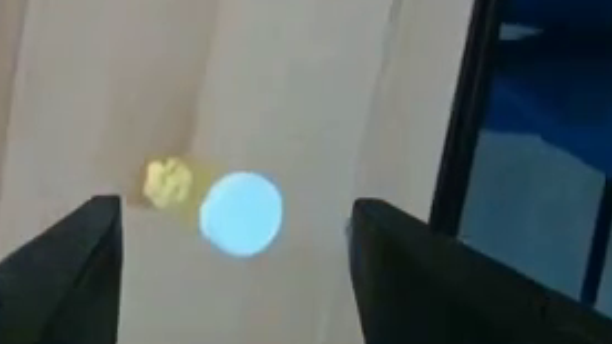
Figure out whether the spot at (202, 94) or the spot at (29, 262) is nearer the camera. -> When the spot at (29, 262) and the spot at (202, 94) are compared by distance to the camera, the closer is the spot at (29, 262).
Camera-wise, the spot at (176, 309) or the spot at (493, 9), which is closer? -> For the spot at (176, 309) versus the spot at (493, 9), closer to the camera is the spot at (176, 309).
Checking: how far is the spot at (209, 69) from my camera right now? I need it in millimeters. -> The z-distance from the camera to the spot at (209, 69) is 284 millimeters.
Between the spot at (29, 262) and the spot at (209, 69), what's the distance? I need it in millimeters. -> The Euclidean distance from the spot at (29, 262) to the spot at (209, 69) measures 213 millimeters.
